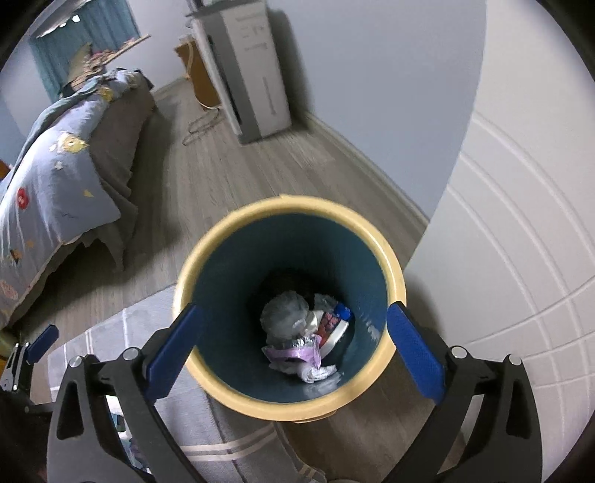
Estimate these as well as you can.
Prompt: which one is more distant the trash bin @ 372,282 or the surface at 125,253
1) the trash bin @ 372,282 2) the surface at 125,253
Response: 2

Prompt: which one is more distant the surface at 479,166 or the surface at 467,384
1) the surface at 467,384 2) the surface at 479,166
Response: 2

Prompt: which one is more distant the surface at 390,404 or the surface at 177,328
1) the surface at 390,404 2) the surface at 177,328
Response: 1

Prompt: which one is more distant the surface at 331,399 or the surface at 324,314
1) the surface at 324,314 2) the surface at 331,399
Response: 1

